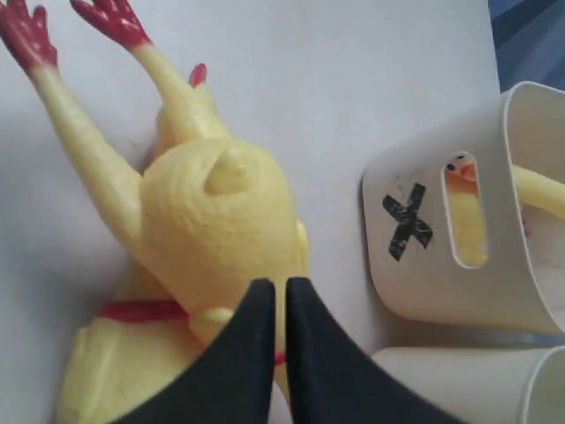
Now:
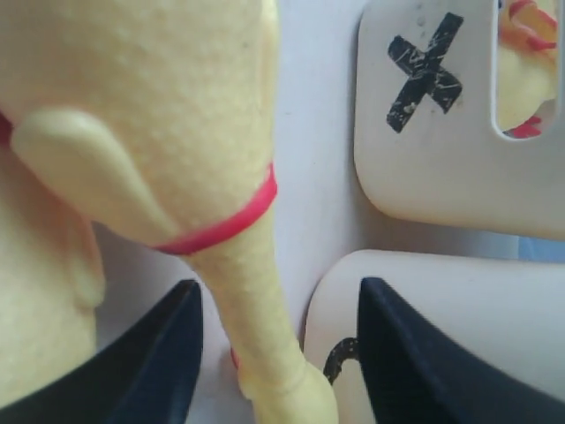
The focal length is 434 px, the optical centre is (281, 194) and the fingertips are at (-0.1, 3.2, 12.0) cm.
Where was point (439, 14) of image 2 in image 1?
[410, 183]
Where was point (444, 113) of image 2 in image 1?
[424, 248]
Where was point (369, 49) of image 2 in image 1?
[370, 202]
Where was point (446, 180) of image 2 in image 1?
[434, 294]
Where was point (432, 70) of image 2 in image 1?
[412, 219]
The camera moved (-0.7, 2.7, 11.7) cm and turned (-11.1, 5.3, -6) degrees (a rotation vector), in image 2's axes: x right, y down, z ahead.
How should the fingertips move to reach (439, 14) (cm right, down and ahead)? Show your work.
Same point in image 1: (410, 183)
Lens distortion: small
Corrected for the turn = (410, 183) rotated by (11.1, -5.3, 6) degrees = (374, 110)
Shift in y = 110 - 14 = 96 px
Pixels from centre = 110 - 194 = -84 px
Depth = (focal length × move down - pixels from centre × move ahead) / shift = (434 × 2.7 - (-84) × 11.7) / 96 = (1171.8 - (-982.8)) / 96 = 2154.6 / 96 = 22.4 cm
Right of the camera = (x - centre x) × depth / focal length = (439 - 281) × 22.4 / 434 = 8.2 cm
Down from the camera = (y - centre y) × depth / focal length = (14 - 194) × 22.4 / 434 = -9.3 cm
From the fingertips = (right, down, depth) - fingertips = (8.2, -9.3, 22.4) - (-0.1, 3.2, 12.0) = (8.3, -12.5, 10.4) cm
Would the fingertips close on that exact spot? no
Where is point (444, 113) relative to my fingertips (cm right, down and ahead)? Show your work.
Same point in image 1: (424, 248)
Lens distortion: small
Corrected for the turn = (424, 248) rotated by (11.1, -5.3, 6) degrees = (378, 176)
Shift in x = 378 - 444 = -66 px
Pixels from centre = 378 - 281 = 97 px
Depth = (focal length × move right - pixels from centre × move ahead) / shift = (434 × (-0.7) - 97 × 11.7) / (-66) = (-303.8 - 1134.9) / (-66) = -1438.7 / (-66) = 21.8 cm
Right of the camera = (x - centre x) × depth / focal length = (444 - 281) × 21.8 / 434 = 8.2 cm
Down from the camera = (y - centre y) × depth / focal length = (113 - 194) × 21.8 / 434 = -4.1 cm
From the fingertips = (right, down, depth) - fingertips = (8.2, -4.1, 21.8) - (-0.1, 3.2, 12.0) = (8.3, -7.3, 9.8) cm
Would the fingertips close on that exact spot? no
